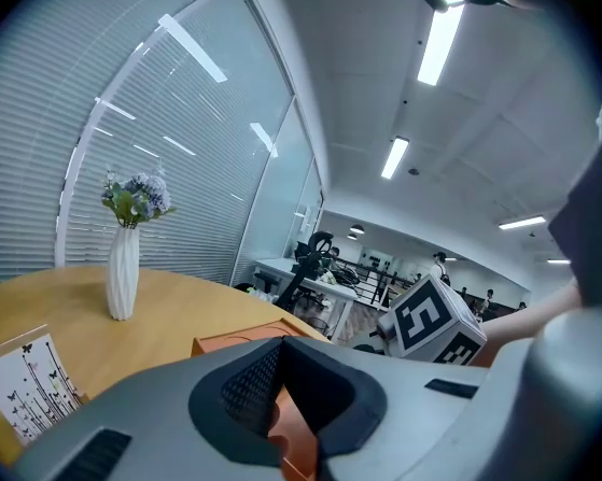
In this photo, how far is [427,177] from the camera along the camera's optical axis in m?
3.438

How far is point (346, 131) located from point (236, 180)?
3.068 meters

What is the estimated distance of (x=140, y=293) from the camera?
13.80 inches

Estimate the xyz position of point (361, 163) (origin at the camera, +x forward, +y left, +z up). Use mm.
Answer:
(3819, -1512, 1937)

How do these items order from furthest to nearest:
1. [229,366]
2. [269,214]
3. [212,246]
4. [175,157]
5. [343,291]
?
[269,214] > [343,291] > [212,246] > [175,157] > [229,366]

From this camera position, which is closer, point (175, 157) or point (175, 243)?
point (175, 157)

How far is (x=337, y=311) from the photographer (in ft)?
7.377

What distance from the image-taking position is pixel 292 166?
184.9 centimetres

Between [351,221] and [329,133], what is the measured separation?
2400mm

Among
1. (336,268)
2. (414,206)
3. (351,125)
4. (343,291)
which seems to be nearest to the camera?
(343,291)

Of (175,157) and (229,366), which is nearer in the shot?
(229,366)

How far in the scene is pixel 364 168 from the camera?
3959 millimetres

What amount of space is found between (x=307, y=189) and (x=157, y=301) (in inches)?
101.91

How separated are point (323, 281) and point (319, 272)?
0.446ft

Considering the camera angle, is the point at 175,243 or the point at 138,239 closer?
the point at 138,239

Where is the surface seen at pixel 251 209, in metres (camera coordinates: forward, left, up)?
(1.301, 0.406, 0.263)

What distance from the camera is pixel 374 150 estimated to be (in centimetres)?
327.9

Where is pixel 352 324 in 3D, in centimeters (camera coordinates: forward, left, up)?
(260.2, -93.1, -145.9)

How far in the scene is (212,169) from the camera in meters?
0.820

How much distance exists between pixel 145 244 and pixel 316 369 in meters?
0.855

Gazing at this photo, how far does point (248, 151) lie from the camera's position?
1057mm

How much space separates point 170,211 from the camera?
0.312 meters

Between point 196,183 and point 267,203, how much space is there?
0.824 meters
